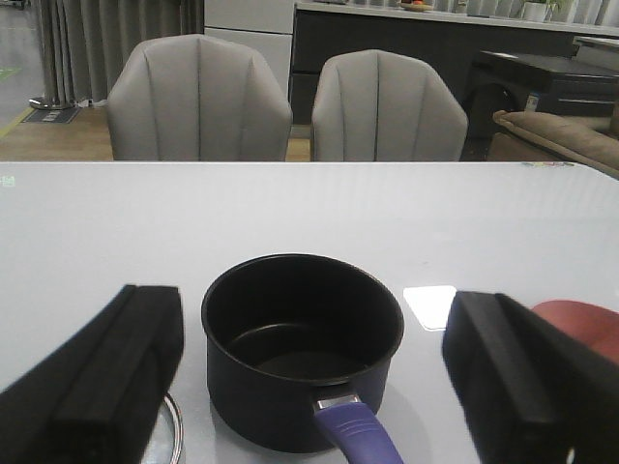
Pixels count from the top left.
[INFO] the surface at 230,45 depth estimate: 131.8 centimeters
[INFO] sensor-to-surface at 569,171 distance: 105.6 centimeters
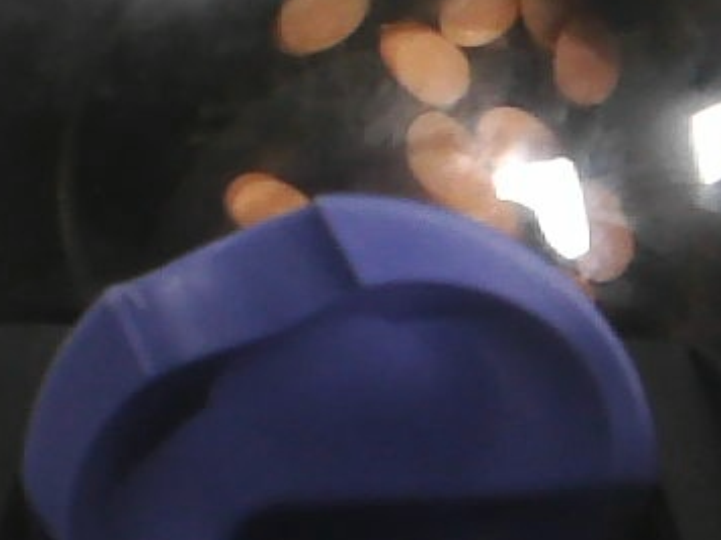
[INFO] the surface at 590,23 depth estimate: 24.8 centimeters
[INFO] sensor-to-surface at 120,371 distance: 7.9 centimeters
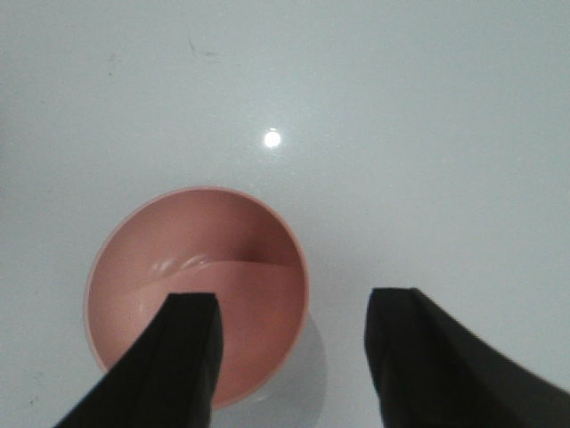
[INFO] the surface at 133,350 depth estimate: 8.5 centimeters
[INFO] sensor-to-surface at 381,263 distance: 30.8 centimeters
